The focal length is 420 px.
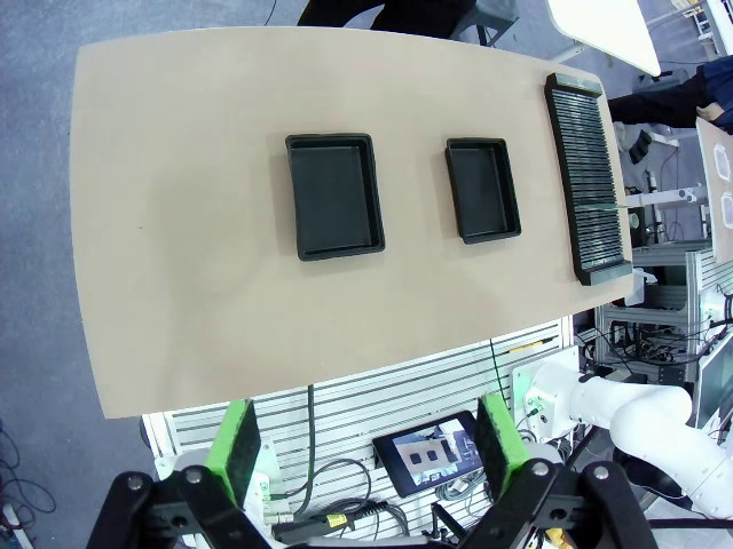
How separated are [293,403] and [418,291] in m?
0.32

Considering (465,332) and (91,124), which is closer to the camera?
(91,124)

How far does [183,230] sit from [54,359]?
1.13m

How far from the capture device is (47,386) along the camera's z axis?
116.5 centimetres

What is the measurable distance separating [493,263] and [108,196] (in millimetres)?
671

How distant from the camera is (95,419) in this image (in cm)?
123.8

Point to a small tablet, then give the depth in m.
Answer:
[434, 450], 0.805 m

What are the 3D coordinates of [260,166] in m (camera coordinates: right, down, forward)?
(-0.161, -0.172, 0.598)

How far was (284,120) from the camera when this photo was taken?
60.8 cm

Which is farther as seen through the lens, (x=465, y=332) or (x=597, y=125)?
(x=597, y=125)

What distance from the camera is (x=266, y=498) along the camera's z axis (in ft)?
2.28

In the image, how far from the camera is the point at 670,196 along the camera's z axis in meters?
1.41

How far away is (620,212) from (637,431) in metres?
0.56

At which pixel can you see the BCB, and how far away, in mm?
(596, 206), 844 mm

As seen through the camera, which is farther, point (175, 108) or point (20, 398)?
point (20, 398)

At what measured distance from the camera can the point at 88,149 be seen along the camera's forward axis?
49.7 centimetres

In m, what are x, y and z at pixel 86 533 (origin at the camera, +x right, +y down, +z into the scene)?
(-1.175, 1.067, 1.196)

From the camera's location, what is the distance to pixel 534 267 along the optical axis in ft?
2.62

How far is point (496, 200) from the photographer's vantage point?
758mm
